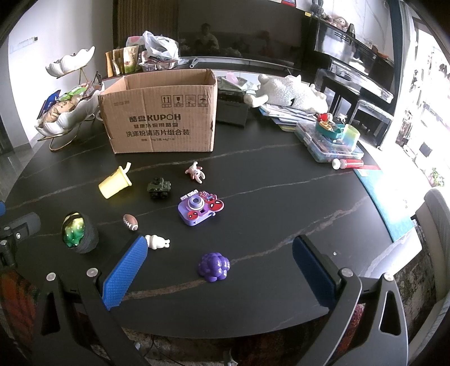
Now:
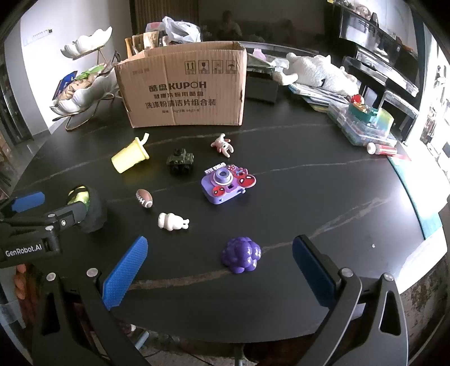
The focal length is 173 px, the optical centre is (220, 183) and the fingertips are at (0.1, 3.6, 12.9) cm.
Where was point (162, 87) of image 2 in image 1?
[141, 118]
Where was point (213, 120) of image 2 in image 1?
[187, 147]
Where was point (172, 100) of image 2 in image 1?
[150, 130]
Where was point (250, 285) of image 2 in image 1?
[223, 291]
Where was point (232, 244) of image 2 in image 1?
[205, 259]
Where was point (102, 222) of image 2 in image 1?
[95, 243]
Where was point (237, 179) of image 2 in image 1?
[208, 204]
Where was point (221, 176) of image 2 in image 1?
[194, 203]
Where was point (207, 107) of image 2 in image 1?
[181, 136]
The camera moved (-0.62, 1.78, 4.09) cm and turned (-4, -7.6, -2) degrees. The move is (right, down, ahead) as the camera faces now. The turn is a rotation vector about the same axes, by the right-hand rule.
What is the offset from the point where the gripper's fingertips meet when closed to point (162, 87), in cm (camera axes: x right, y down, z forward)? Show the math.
In image 1: (141, 118)
Lens distortion: too large to triangulate
Estimated depth ≈ 25.5 cm
Right of the camera ≈ -10.1 cm
Down from the camera ≈ -16.7 cm
Offset = (right, down, depth) − fingertips = (-10.1, -16.7, 25.5) − (0.1, 3.6, 12.9) = (-10.2, -20.3, 12.6) cm
Between the fingers? no
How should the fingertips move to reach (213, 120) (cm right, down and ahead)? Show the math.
In image 1: (187, 147)
Lens distortion: too large to triangulate
Estimated depth ≈ 31.2 cm
Right of the camera ≈ -1.2 cm
Down from the camera ≈ -12.0 cm
Offset = (right, down, depth) − fingertips = (-1.2, -12.0, 31.2) − (0.1, 3.6, 12.9) = (-1.3, -15.6, 18.3) cm
Between the fingers? no
